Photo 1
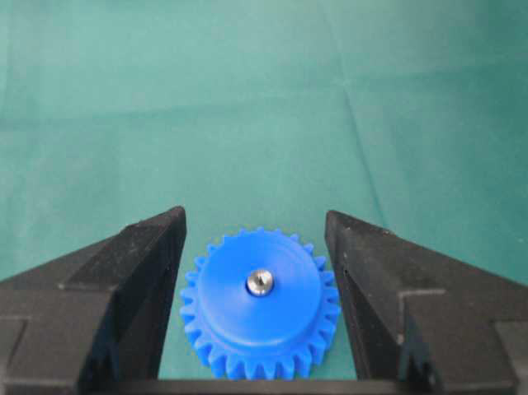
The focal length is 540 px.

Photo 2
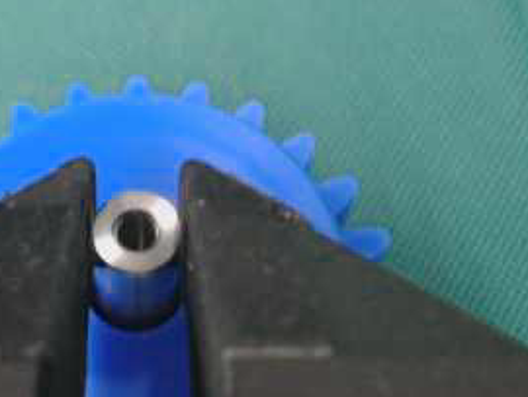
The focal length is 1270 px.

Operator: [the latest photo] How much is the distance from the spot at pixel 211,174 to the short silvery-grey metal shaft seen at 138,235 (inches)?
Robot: Straight line: 0.5 inches.
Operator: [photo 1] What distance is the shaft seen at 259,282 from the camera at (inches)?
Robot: Estimated at 9.9 inches.
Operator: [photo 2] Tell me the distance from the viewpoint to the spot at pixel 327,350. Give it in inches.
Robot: Somewhere near 3.9 inches.
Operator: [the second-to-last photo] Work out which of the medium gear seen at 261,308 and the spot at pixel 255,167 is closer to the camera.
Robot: The medium gear seen at 261,308, by the look of it.
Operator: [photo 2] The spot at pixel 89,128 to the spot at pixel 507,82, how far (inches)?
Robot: Somewhere around 3.6 inches.
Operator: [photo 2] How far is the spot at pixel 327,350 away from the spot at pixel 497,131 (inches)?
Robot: 5.6 inches
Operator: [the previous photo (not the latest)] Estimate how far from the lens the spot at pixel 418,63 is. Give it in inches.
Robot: Somewhere near 15.3 inches.
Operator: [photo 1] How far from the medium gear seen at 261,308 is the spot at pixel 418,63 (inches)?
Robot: The distance is about 9.3 inches.
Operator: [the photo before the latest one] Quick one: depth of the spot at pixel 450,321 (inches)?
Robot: Depth: 3.4 inches.
